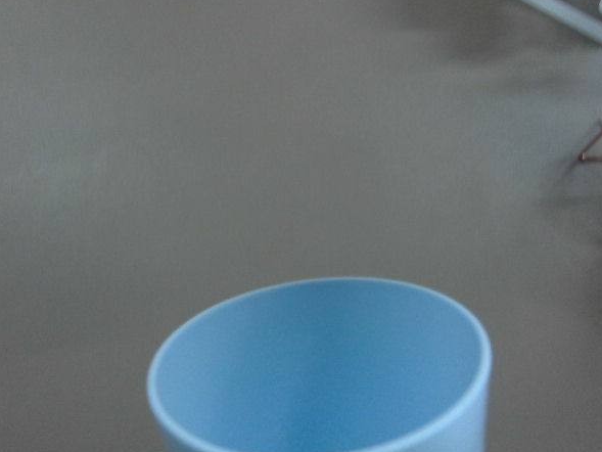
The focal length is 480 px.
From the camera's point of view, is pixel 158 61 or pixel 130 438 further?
pixel 158 61

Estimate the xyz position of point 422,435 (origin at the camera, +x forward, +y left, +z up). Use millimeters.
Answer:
(137, -35, -60)

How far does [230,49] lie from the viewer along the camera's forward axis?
0.397 metres

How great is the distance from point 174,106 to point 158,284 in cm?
14.3

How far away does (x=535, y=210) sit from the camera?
374mm

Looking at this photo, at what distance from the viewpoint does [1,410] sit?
0.294 m

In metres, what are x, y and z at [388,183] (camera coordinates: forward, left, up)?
(0.370, -0.068, 0.033)

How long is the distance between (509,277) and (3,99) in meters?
0.411

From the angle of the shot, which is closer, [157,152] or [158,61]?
[157,152]

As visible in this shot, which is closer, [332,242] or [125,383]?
[125,383]

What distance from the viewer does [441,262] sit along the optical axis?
13.89 inches

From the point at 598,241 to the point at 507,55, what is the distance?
0.576ft

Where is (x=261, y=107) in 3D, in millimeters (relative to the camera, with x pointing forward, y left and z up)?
(382, 32, 95)

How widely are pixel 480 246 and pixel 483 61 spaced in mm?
169

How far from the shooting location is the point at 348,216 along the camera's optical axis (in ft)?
1.175

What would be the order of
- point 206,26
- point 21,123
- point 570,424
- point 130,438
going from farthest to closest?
point 206,26
point 21,123
point 570,424
point 130,438

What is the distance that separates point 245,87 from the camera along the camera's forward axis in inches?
15.22

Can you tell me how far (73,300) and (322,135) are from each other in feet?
0.718

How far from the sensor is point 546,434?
32.1cm

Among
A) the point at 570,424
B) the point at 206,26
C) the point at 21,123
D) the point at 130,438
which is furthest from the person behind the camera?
the point at 206,26

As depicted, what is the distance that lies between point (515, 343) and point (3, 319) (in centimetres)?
34.8

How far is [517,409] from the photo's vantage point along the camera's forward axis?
31.6 centimetres

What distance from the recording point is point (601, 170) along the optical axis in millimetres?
392
